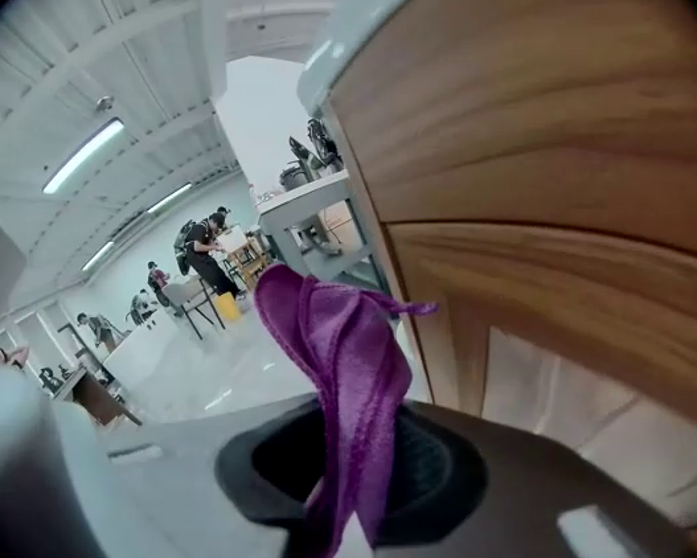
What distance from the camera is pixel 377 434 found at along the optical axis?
0.08 m

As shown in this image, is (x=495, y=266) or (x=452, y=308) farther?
(x=452, y=308)

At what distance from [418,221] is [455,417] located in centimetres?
9.6

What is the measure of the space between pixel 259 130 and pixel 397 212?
3.29 metres

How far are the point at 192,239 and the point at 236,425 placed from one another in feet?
10.40

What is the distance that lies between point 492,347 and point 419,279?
0.194 feet

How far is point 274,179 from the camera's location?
2.65 meters

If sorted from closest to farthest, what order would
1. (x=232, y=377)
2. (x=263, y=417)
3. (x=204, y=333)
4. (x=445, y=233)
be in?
1. (x=263, y=417)
2. (x=445, y=233)
3. (x=232, y=377)
4. (x=204, y=333)

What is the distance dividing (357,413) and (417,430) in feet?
0.09

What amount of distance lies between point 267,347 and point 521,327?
1593mm

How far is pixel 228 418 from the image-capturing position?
0.210ft

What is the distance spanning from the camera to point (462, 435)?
5.6 cm

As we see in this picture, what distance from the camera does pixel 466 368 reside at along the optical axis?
121mm

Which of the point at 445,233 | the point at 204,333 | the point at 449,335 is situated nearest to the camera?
the point at 445,233

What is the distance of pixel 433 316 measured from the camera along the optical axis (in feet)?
0.42

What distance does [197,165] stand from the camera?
372.3 cm

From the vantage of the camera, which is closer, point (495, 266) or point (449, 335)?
point (495, 266)

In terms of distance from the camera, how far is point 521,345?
75 mm

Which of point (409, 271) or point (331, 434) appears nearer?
point (331, 434)

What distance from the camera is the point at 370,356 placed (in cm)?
9.4

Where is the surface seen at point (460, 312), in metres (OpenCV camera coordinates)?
(0.065, 0.019, 0.104)

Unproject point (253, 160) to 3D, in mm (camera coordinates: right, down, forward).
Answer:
(-1305, -1637, 2424)

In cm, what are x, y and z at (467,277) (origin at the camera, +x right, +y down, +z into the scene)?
(5.8, -0.2, 8.9)
